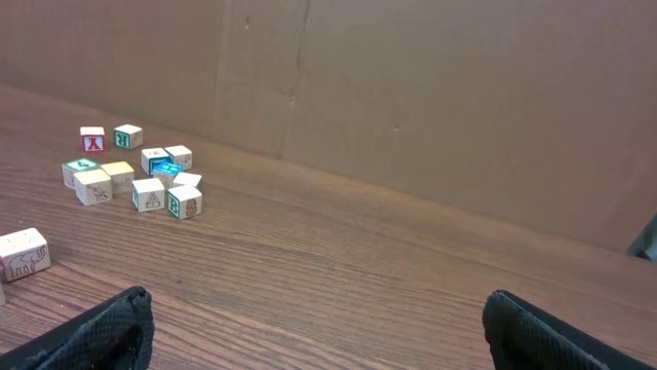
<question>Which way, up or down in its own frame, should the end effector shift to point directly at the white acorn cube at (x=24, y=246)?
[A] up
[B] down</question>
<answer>[B]</answer>
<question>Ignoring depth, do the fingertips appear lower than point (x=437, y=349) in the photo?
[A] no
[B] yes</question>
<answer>[A]</answer>
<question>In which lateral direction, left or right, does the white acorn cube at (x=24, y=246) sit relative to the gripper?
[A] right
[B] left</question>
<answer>[B]</answer>
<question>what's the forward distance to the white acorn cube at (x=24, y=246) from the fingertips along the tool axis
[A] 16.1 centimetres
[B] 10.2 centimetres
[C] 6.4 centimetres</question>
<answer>[A]</answer>
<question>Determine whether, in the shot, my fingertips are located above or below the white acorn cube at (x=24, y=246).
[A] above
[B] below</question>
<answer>[B]</answer>
